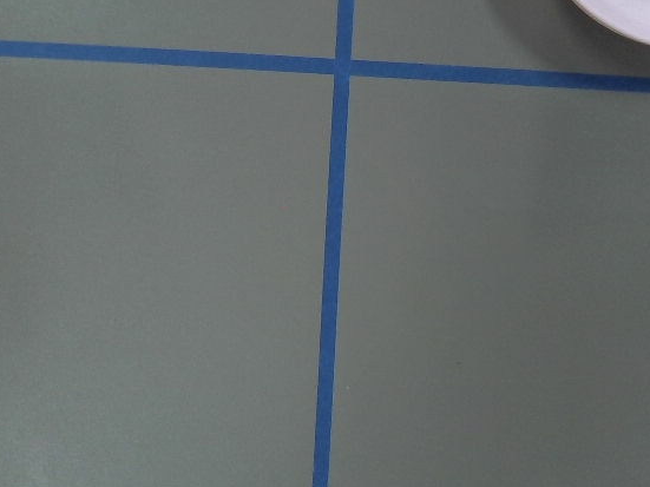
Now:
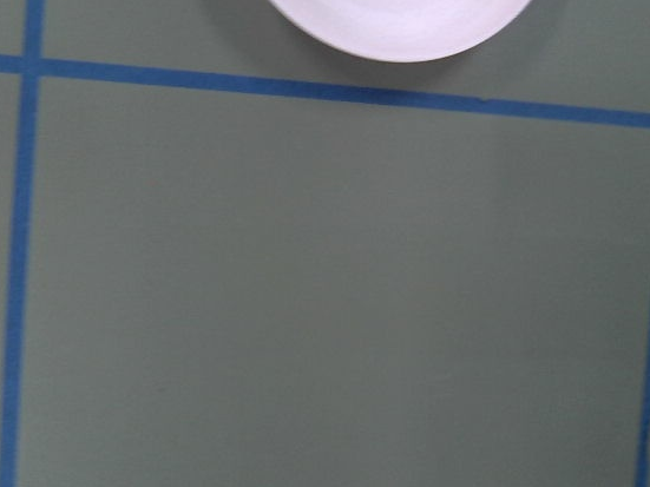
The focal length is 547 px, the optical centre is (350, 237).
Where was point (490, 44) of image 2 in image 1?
out of view
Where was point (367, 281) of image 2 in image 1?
out of view
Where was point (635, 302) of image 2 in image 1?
out of view
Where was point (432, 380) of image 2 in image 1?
out of view
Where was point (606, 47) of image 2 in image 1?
out of view
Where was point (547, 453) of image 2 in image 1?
out of view
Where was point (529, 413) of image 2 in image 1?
out of view
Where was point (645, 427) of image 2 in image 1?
out of view
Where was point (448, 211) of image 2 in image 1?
out of view
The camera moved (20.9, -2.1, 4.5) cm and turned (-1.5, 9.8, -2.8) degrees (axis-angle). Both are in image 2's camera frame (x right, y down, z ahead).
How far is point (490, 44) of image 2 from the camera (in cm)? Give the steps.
In image 1: out of view, so can't triangulate
Estimated depth ≈ 35.4 cm
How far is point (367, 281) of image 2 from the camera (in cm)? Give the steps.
In image 1: out of view, so can't triangulate
Estimated depth ≈ 34.9 cm
